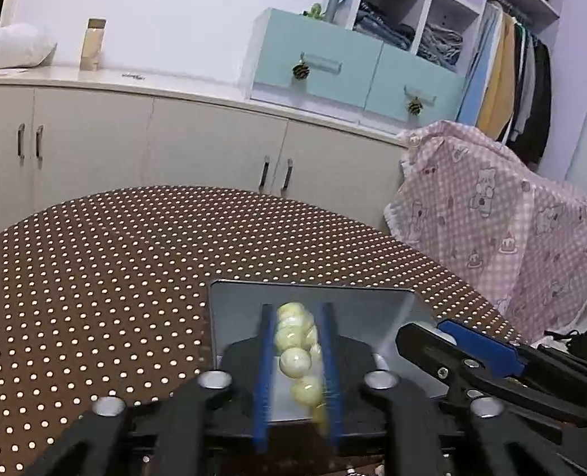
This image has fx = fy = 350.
1. How far does the camera sit from pixel (73, 142) (cm)?
80.2 centimetres
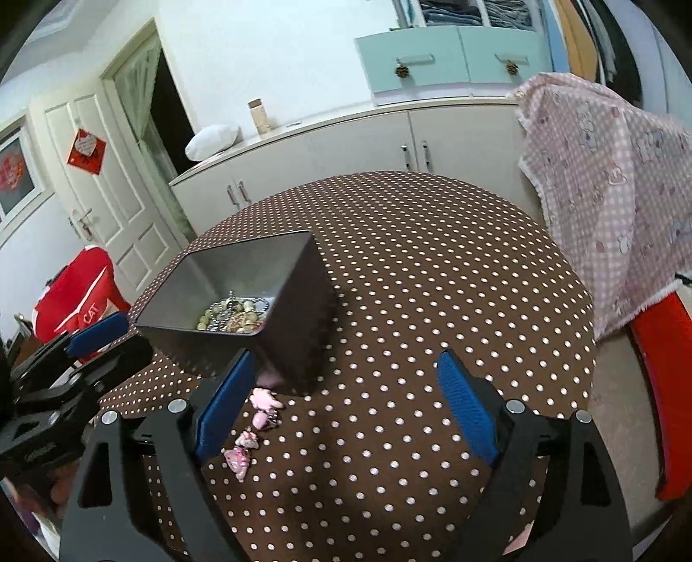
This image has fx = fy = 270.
2. How far does the camera sit from pixel (215, 299) (cm)?
25.6 centimetres
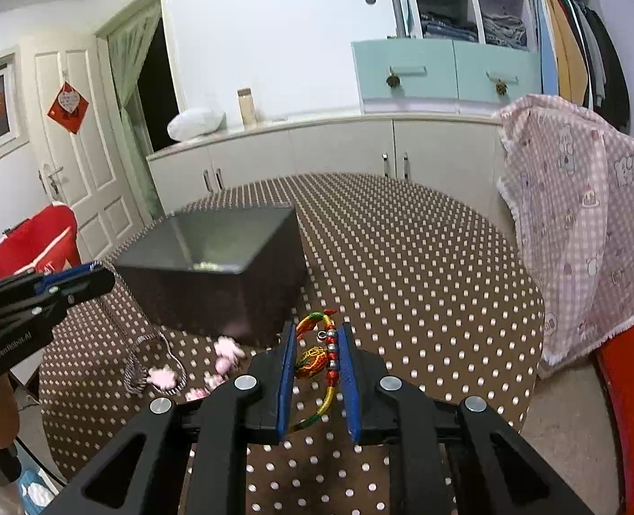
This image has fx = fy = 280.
3. How far does the camera sit from pixel (466, 318) (cm)?
17.7 centimetres
